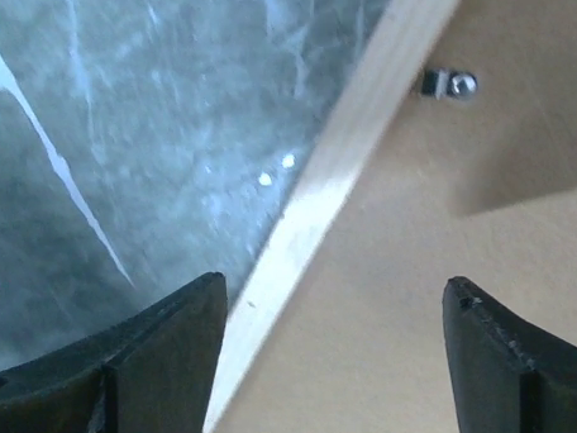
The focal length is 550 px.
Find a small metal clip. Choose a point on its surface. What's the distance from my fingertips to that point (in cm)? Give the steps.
Where the fingertips would meet: at (334, 285), depth ≈ 14.9 cm
Small metal clip: at (444, 82), depth ≈ 15.1 cm
Ahead = object depth − fingertip depth = 15.1 − 14.9 = 0.2 cm
Right of the fingertips ≈ 3.0 cm
Down from the fingertips ≈ -5.5 cm
Total distance = √(ahead² + right² + down²) = √(0.2² + 3.0² + (-5.5)²) = 6.3 cm
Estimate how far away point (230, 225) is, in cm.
19.3
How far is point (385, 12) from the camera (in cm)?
15.0
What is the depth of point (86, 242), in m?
0.205
